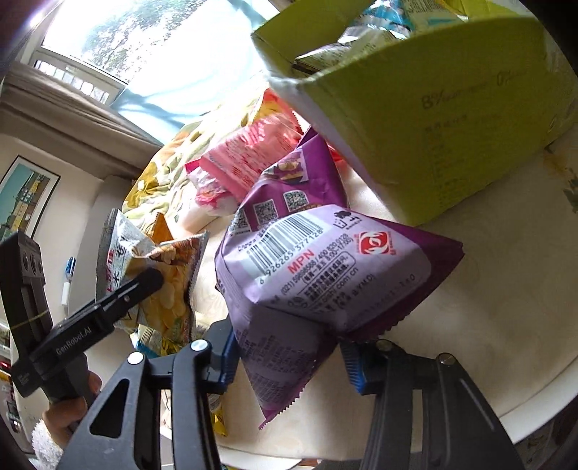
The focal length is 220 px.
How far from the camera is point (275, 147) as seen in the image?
16.2cm

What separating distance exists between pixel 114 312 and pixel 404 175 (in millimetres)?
194

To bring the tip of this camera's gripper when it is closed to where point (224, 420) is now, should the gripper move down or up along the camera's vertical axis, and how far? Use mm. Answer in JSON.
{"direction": "down", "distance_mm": 152}

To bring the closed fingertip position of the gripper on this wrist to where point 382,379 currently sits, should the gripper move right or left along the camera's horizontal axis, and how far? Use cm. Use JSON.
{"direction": "right", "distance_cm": 3.0}

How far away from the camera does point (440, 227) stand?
0.398 ft

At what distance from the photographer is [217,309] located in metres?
0.236

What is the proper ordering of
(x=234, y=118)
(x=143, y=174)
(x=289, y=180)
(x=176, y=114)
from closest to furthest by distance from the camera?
(x=289, y=180) → (x=234, y=118) → (x=143, y=174) → (x=176, y=114)

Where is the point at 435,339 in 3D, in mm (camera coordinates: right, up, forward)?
(87, -57, 103)

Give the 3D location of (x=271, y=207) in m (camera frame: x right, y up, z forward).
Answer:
(-0.008, 0.016, 0.093)

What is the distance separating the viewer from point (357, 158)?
0.277ft

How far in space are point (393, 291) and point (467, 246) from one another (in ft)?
0.305

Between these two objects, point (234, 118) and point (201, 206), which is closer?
point (201, 206)

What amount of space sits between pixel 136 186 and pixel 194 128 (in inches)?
19.57

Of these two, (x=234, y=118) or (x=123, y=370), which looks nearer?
(x=123, y=370)

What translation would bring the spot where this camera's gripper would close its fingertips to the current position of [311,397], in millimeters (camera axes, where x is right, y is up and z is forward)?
(15, -78, 9)

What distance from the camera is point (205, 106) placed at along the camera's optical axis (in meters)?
1.212

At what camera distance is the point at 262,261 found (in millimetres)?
72

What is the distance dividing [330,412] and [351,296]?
0.406 ft

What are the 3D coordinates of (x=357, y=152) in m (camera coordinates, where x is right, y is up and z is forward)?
(0.026, 0.036, 0.079)

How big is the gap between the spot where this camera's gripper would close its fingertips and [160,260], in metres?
0.111

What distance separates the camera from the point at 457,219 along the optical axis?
0.114 meters

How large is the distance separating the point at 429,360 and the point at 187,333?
0.619 ft

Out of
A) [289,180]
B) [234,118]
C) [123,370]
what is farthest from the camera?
[234,118]

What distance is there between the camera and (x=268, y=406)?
0.276 ft

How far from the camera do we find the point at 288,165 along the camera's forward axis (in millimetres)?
103

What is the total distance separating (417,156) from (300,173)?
0.055 meters

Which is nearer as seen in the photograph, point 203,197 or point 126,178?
point 203,197
